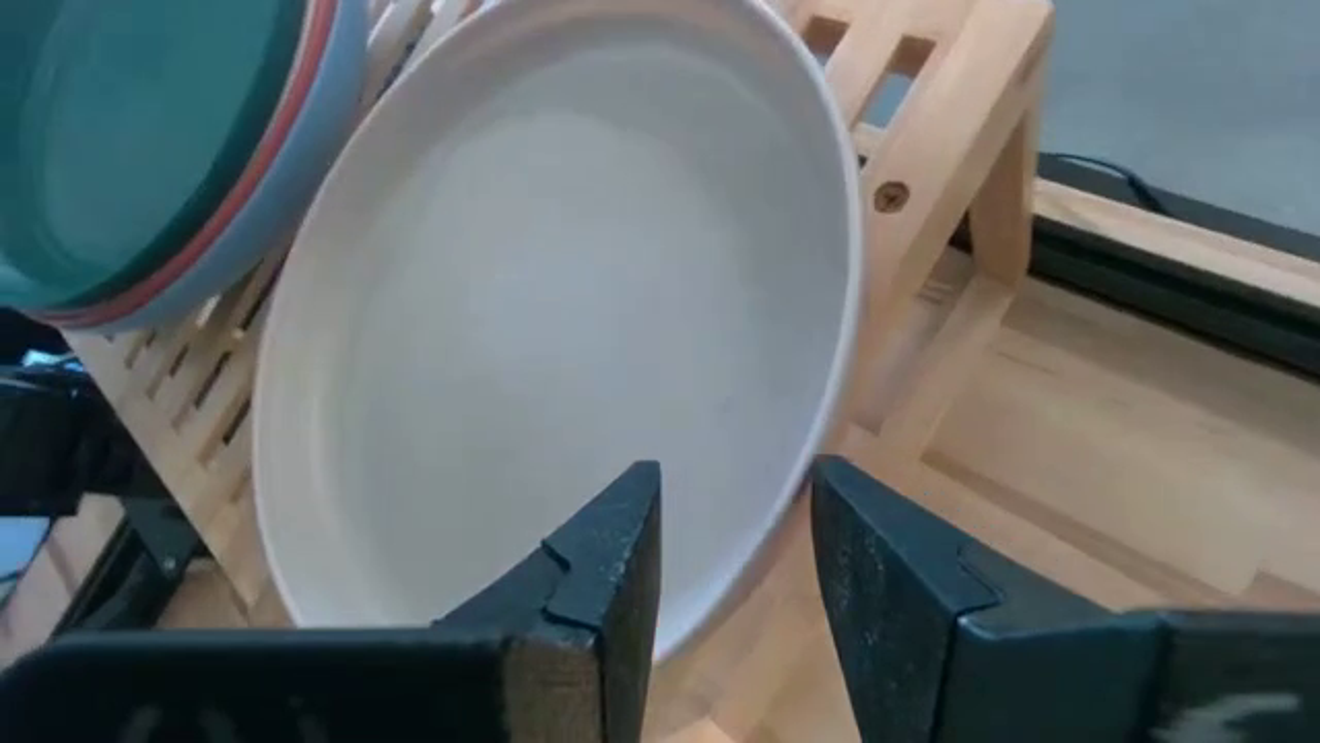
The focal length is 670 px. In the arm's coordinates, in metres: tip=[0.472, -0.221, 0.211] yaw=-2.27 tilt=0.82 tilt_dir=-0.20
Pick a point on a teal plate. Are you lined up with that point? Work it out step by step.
Teal plate: pixel (139, 79)
Going straight down, the gripper lands at: (782, 504)
Offset right in the picture ≈ -0.242 m
Offset up in the picture ≈ 0.176 m
Picture right, in the arm's axes = (cos(yaw), sin(yaw)) = (cos(-2.27), sin(-2.27)) = (-0.644, -0.765)
Picture up, in the arm's axes = (-sin(yaw), cos(yaw)) = (0.765, -0.644)
Move = offset right · picture right + offset up · picture up = -0.242 · (-0.644, -0.765) + 0.176 · (0.765, -0.644) = (0.290, 0.072) m
Goal = tip + move = (0.472, -0.221) + (0.290, 0.072) = (0.762, -0.149) m
Length of the move = √(0.290² + 0.072²) = 0.299 m
Lined up (within 0.02 m)? 0.299 ≥ 0.02, so no
